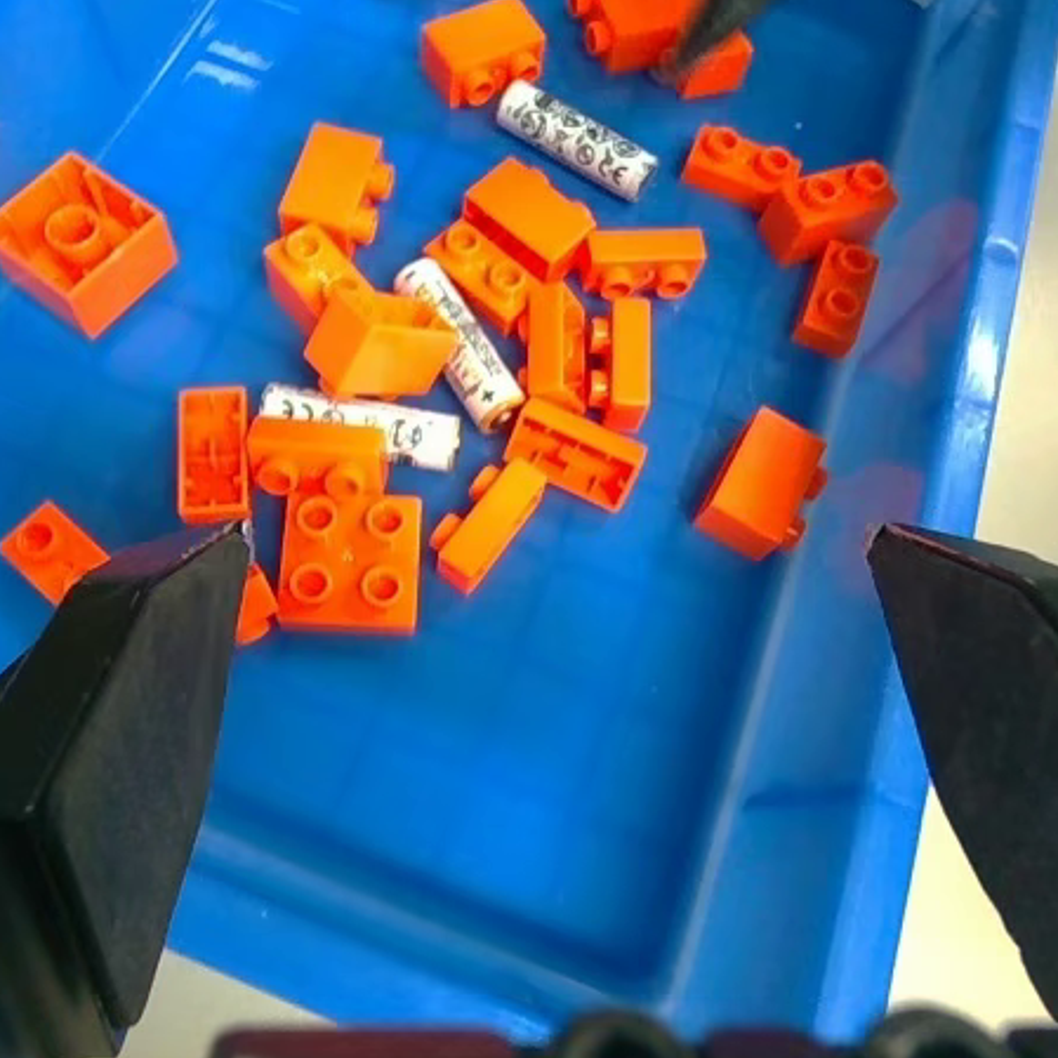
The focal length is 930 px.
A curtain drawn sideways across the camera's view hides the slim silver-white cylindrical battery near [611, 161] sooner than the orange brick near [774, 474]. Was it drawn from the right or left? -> left
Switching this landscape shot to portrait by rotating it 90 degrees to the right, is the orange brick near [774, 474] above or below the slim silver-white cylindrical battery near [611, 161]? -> below
